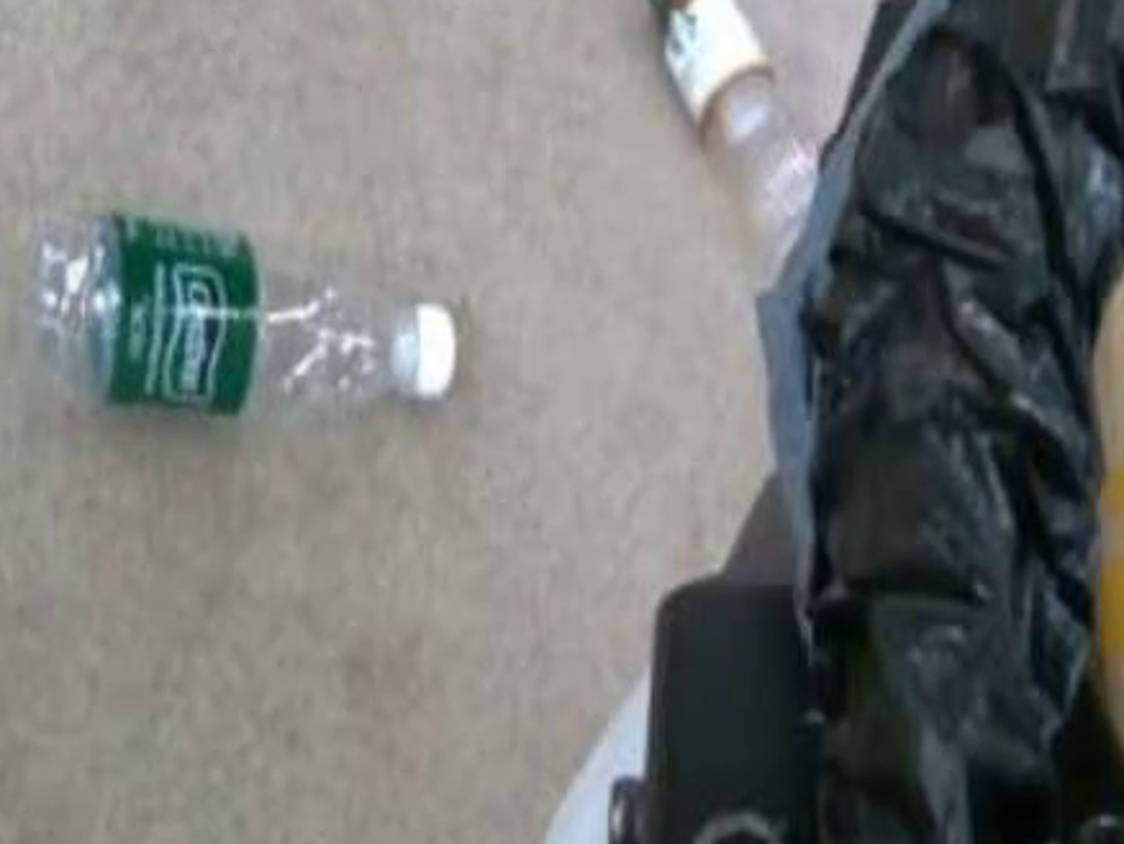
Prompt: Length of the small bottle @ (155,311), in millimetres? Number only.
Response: 173

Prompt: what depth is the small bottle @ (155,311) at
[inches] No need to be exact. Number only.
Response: 19

